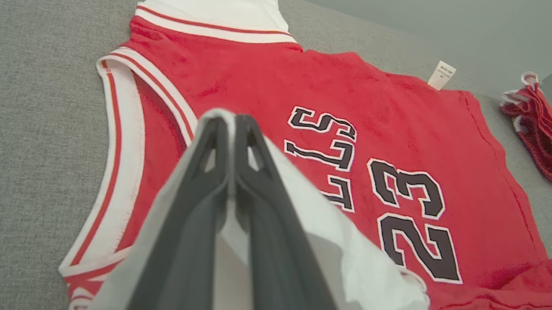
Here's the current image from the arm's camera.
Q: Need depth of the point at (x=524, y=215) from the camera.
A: 40.3 centimeters
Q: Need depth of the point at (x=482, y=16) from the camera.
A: 96.7 centimeters
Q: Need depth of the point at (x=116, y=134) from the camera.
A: 21.8 centimeters
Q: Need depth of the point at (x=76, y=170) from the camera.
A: 19.6 centimeters
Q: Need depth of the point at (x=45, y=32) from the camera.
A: 22.8 centimeters
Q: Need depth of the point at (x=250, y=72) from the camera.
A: 29.9 centimeters
